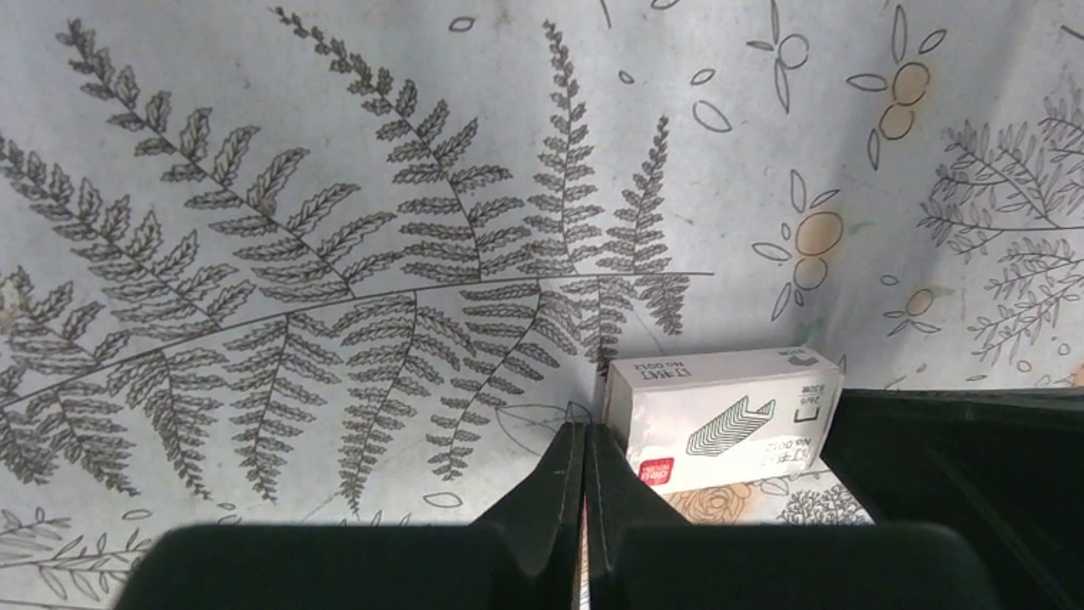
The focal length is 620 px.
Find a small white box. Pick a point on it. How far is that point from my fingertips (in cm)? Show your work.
Where the fingertips would meet: pixel (588, 428), depth ~ 14.9 cm
Small white box: pixel (718, 415), depth ~ 14.2 cm
Forward = object depth - fingertip depth = 14.2 - 14.9 = -0.7 cm
Right of the fingertips ~ 3.0 cm
Down from the fingertips ~ -0.4 cm
Total distance = sqrt(forward**2 + right**2 + down**2) = sqrt((-0.7)**2 + 3.0**2 + (-0.4)**2) = 3.1 cm
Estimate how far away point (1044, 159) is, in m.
0.16
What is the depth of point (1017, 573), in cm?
12.2
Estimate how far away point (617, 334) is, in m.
0.14
